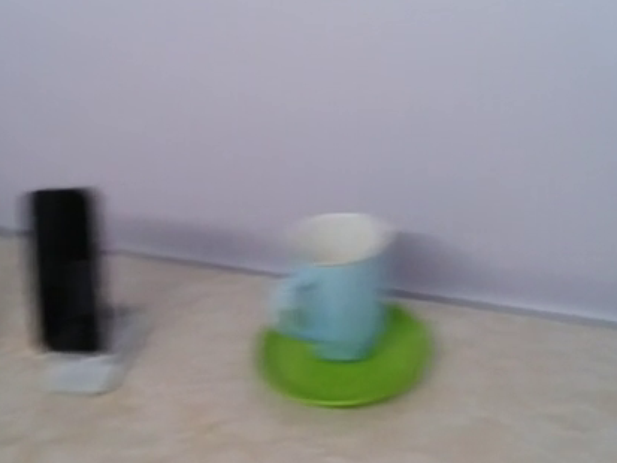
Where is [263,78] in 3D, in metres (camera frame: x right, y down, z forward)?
(-0.042, -0.145, 0.717)

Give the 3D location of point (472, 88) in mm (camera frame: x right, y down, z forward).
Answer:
(140, -122, 644)

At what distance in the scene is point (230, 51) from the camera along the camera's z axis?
0.717 metres

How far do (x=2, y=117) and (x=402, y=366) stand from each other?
0.570 m

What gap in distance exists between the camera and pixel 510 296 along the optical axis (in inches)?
28.77

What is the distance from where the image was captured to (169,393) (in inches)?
25.47

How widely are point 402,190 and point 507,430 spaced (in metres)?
0.252

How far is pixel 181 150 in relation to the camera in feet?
2.619

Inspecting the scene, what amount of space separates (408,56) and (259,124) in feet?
0.558

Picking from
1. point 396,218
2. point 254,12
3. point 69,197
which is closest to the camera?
point 69,197

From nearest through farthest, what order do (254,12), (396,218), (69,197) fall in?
(69,197) → (254,12) → (396,218)

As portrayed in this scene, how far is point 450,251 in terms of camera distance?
28.82 inches

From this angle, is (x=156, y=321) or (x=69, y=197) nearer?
(x=69, y=197)

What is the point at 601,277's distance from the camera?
2.235 feet

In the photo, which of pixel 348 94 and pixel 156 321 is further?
pixel 156 321

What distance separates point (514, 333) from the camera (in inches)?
26.57

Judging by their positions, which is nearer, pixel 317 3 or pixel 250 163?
pixel 317 3

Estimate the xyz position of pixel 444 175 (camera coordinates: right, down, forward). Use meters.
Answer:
(0.125, -0.052, 0.695)

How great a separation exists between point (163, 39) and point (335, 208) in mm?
239

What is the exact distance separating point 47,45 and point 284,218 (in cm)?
32.3

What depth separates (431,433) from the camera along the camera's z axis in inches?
22.71

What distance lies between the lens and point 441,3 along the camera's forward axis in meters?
0.619

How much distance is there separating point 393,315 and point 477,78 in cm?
22.3
